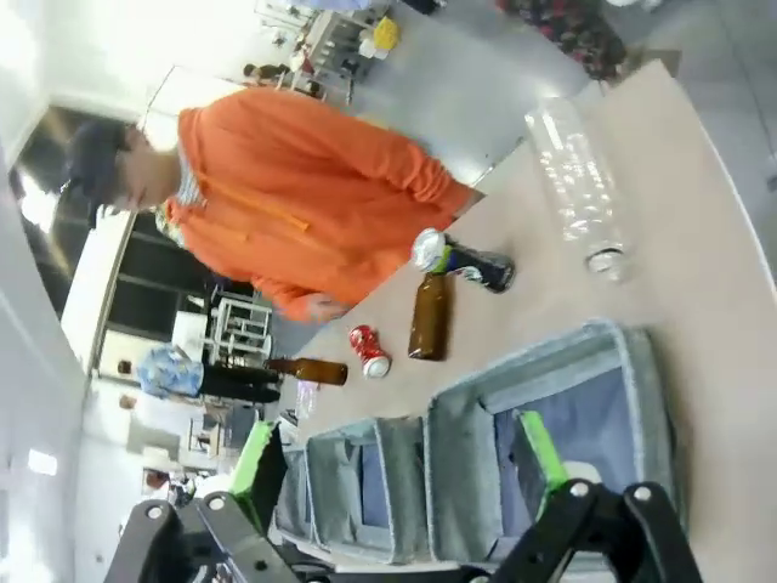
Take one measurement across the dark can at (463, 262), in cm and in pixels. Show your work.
Physical size ≈ 13.9 cm
Opposite edges: (414, 245), (511, 280)
Apparent size = √((511 − 414)² + (280 − 245)²) = 103 px
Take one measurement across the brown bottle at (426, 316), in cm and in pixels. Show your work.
Physical size ≈ 5.3 cm
Opposite edges: (414, 315), (448, 318)
Apparent size = √((448 − 414)² + (318 − 315)²) = 34 px
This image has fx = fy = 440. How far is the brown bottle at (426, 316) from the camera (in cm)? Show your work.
Distance from the camera = focal length × physical size / apparent size = 440 × 5.3 / 34 = 68.6 cm
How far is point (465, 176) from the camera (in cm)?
245.2
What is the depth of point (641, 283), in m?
0.392
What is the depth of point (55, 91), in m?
4.255
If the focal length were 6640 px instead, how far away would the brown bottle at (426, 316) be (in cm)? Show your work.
Distance from the camera = focal length × physical size / apparent size = 6640 × 5.3 / 34 = 1035.1 cm
